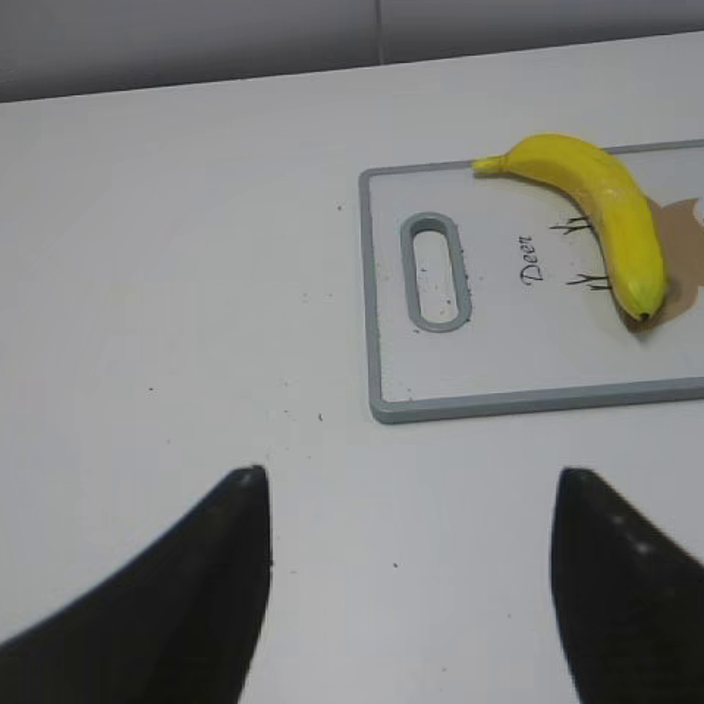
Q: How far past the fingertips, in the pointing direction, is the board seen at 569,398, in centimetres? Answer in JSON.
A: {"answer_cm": 26.6}
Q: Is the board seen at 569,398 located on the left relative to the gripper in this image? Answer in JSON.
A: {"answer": false}
